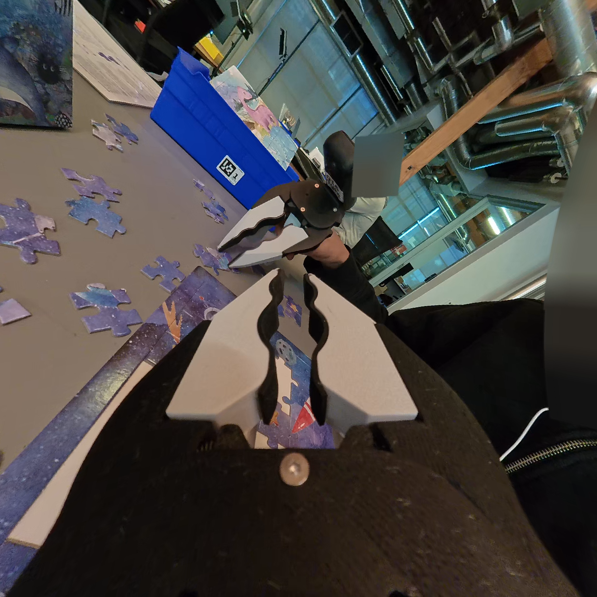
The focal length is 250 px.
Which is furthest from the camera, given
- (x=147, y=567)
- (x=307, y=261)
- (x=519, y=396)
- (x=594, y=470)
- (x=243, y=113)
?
(x=243, y=113)

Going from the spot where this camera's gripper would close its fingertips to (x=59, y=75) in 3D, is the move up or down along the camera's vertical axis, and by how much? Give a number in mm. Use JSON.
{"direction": "up", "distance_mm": 160}

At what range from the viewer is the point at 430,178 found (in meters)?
4.89

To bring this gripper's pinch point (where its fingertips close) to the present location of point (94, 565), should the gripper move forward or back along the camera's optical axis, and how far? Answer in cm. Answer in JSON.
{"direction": "back", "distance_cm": 11.4}

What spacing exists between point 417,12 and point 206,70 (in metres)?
4.47

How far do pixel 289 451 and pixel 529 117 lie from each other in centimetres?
333.7

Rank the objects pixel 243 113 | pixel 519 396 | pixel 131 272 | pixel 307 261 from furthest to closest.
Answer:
pixel 243 113 > pixel 307 261 > pixel 519 396 > pixel 131 272

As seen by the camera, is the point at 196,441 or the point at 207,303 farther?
the point at 207,303

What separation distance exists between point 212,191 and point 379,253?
205.6 cm

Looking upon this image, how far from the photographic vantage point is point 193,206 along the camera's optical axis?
322 mm

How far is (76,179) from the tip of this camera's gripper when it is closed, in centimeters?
19.7

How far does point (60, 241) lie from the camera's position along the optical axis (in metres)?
0.16

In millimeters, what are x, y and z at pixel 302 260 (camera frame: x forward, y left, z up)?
(574, -8, 88)

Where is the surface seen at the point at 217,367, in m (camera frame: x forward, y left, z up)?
(0.077, 0.025, -0.021)

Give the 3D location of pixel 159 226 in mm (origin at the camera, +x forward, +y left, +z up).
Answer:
(243, 135, 70)

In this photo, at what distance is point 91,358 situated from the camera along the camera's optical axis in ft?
0.43

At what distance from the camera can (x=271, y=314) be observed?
0.334ft

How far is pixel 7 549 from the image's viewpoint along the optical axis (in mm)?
80

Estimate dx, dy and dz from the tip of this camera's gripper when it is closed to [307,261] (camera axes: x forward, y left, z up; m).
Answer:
(0.280, -0.015, 0.050)

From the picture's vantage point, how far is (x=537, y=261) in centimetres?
262.9

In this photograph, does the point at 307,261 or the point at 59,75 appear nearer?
the point at 59,75

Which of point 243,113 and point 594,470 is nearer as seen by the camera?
point 594,470

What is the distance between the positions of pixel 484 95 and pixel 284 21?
452.7cm

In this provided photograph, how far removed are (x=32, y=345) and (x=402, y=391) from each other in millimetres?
159

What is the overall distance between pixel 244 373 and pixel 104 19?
2329 millimetres

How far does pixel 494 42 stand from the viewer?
212.3cm

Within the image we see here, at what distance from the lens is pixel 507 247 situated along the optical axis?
2636 millimetres
